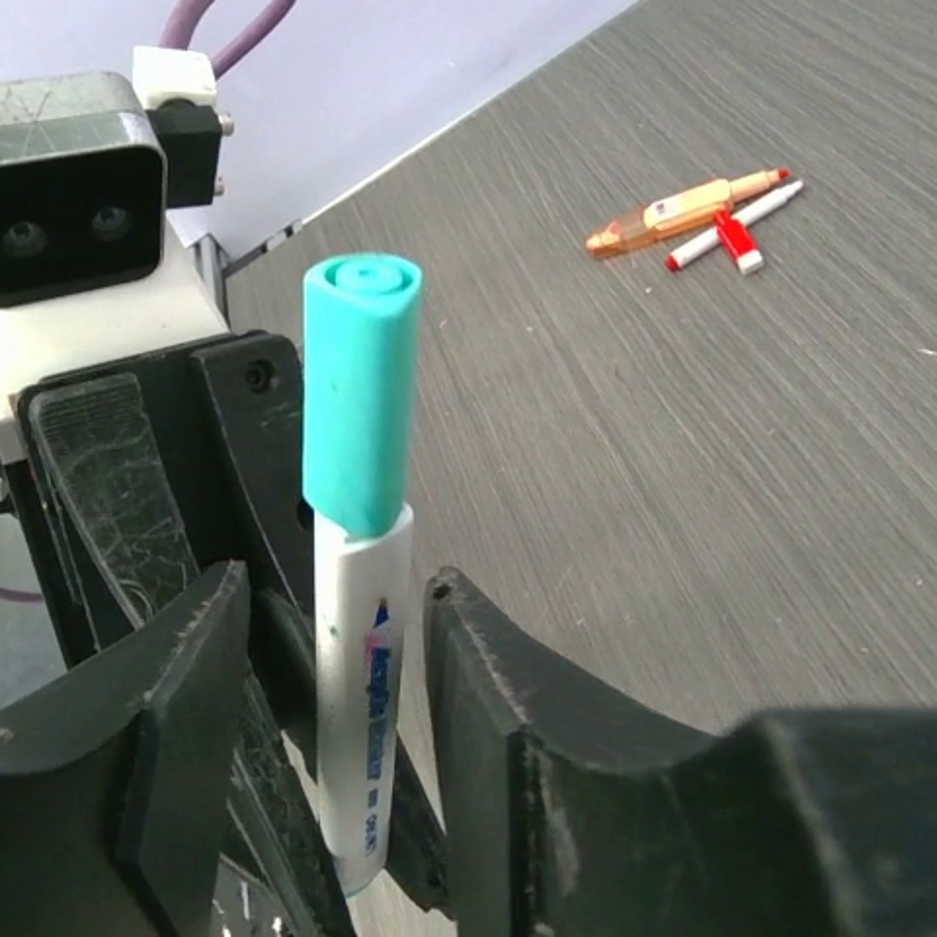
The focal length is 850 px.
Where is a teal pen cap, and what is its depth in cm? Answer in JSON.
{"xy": [360, 284], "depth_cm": 8.6}
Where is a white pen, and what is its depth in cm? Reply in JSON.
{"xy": [774, 200], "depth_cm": 46.6}
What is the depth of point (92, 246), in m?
0.180
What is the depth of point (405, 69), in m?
0.748
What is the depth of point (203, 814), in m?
0.104
